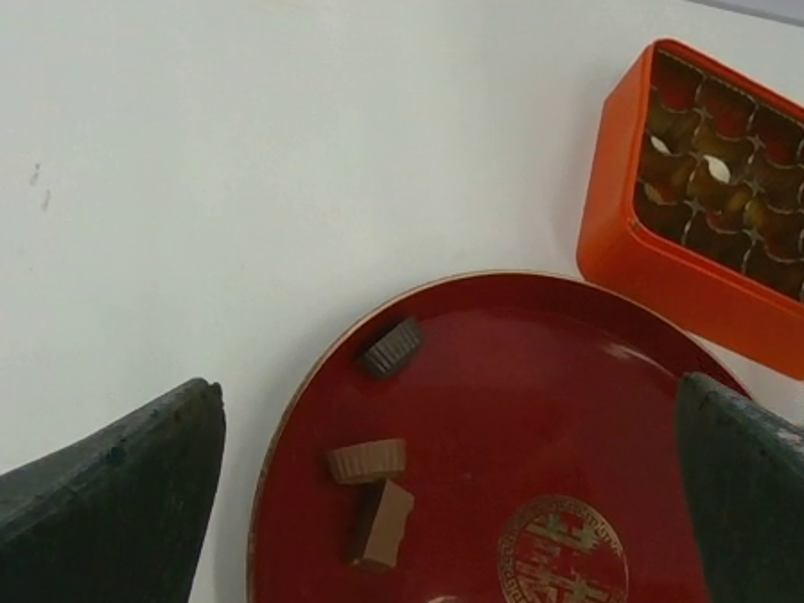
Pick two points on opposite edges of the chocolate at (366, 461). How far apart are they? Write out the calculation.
True span ~ 3.3 cm
Endpoints: (328, 468), (404, 456)
Apparent span = sqrt((404 - 328)**2 + (468 - 456)**2) = 77 px
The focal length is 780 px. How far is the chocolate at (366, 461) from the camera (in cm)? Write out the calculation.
Distance from the camera = focal length * true span / apparent span = 780 * 3.3 / 77 = 33.4 cm
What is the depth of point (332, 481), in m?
0.343
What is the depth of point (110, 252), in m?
0.365
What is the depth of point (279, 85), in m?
0.454
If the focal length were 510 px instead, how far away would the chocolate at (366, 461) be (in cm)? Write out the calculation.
Distance from the camera = focal length * true span / apparent span = 510 * 3.3 / 77 = 21.9 cm
